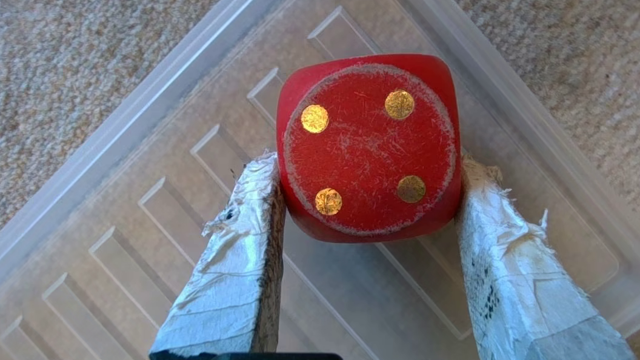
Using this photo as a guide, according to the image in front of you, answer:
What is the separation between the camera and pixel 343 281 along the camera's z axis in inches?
6.38

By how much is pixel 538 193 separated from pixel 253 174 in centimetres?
10.9

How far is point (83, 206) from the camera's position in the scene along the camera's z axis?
176mm

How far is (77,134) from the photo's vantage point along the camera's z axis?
0.176 m

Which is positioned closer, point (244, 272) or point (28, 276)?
point (244, 272)

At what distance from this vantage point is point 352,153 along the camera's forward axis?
0.366 feet

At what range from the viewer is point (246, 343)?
0.080 metres

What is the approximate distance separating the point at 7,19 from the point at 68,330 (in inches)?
5.56

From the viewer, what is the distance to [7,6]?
0.577 feet

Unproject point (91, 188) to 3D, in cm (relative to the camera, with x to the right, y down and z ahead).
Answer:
(-10.0, 0.4, 17.5)

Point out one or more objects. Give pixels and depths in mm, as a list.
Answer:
- red die (367, 146): 111 mm

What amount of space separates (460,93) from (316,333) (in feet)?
0.379

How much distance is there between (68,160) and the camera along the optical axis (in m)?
0.176

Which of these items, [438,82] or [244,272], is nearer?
[244,272]

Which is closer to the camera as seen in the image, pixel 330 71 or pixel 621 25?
pixel 330 71

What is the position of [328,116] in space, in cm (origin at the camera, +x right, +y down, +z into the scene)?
(0.2, -1.8, 11.2)

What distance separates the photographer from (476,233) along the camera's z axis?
0.108 meters

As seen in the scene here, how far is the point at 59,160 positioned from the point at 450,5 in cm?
17.8
